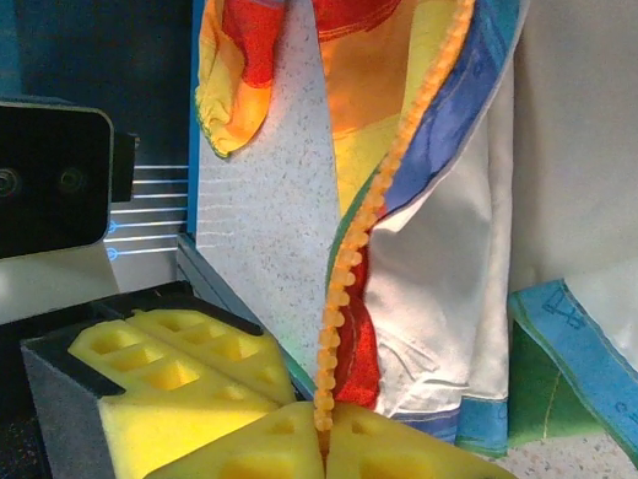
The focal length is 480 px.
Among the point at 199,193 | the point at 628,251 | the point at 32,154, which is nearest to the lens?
the point at 32,154

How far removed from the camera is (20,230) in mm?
134

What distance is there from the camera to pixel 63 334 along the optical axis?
4.86 inches

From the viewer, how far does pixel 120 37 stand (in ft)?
1.75

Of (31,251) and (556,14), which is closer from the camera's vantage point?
(31,251)

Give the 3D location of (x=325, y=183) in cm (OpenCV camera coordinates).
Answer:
(0.4, -3.6, 31.6)

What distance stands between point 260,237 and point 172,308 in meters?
0.27

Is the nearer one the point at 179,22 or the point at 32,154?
the point at 32,154

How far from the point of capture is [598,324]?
0.15m

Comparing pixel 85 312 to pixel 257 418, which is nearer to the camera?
pixel 257 418

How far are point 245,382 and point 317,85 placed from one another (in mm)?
250

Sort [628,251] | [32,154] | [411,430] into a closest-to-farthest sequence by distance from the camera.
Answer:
[411,430], [32,154], [628,251]

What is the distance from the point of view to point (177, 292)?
0.16 m

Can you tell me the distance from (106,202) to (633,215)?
170mm

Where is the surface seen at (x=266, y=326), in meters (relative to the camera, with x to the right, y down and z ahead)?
(-0.045, 0.075, 0.415)

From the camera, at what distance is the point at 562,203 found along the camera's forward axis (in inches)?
6.89

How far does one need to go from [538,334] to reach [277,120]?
26.1cm

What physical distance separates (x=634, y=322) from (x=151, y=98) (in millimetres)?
553

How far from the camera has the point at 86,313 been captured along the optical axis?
0.14m

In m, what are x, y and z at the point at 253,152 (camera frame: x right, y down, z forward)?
(-0.056, -0.074, 0.412)

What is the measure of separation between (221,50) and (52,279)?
1.108 ft

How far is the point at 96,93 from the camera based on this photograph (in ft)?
1.76

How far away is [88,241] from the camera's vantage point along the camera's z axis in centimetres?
15.2
